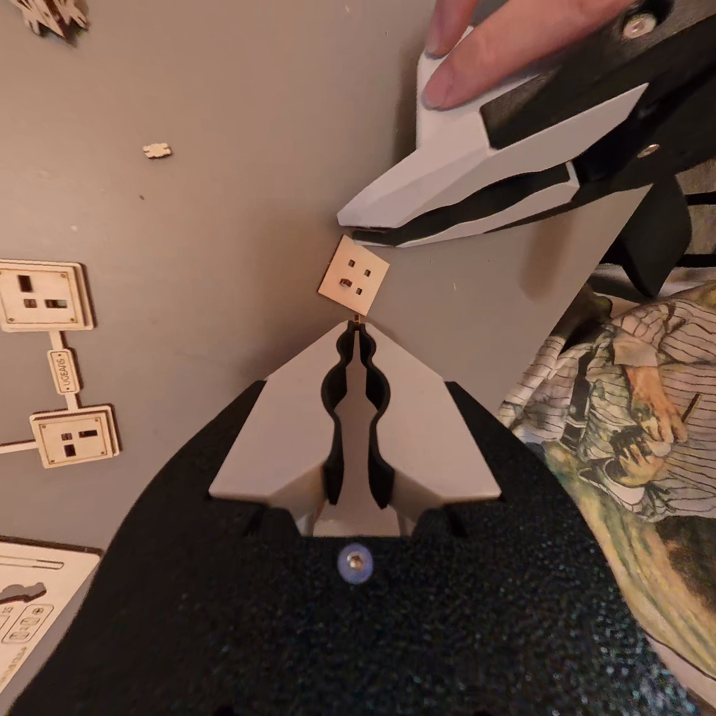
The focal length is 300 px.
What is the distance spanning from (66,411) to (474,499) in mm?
156

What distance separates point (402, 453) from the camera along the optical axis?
2.90 inches

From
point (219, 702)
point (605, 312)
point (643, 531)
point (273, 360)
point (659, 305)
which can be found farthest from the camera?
point (605, 312)

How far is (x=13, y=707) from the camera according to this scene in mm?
40

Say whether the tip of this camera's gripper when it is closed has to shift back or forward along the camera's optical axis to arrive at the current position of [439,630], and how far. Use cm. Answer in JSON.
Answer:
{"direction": "back", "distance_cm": 11.0}

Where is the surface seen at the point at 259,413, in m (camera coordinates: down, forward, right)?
(0.016, 0.085, -0.028)

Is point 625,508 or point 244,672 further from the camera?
point 625,508

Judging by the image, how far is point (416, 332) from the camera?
19.6 centimetres

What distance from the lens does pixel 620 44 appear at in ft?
0.238

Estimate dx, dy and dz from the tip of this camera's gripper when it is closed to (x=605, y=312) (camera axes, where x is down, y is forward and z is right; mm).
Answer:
(-35, 174, 269)

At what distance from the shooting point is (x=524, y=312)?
238mm

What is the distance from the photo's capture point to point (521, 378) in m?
0.307

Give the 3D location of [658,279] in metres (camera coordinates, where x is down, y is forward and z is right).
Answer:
(-0.096, 0.369, 0.369)

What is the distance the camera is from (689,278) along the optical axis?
37.1 cm

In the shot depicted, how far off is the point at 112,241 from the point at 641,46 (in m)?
0.169

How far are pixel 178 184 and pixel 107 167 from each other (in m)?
0.022

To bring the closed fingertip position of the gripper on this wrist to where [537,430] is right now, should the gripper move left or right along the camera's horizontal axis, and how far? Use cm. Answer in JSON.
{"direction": "right", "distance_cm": 17.5}

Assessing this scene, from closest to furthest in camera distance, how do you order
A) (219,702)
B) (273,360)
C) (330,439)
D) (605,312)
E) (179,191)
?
(219,702) < (330,439) < (179,191) < (273,360) < (605,312)

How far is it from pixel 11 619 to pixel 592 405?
40.1cm

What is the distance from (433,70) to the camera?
110 millimetres

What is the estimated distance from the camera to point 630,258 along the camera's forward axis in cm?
33.8

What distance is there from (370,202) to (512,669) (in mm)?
132

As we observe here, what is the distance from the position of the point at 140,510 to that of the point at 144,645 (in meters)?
0.026

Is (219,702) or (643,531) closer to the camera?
(219,702)

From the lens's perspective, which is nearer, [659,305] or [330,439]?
[330,439]

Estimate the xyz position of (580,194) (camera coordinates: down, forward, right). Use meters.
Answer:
(-0.074, 0.137, 0.101)

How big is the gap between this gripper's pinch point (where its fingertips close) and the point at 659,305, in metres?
0.304
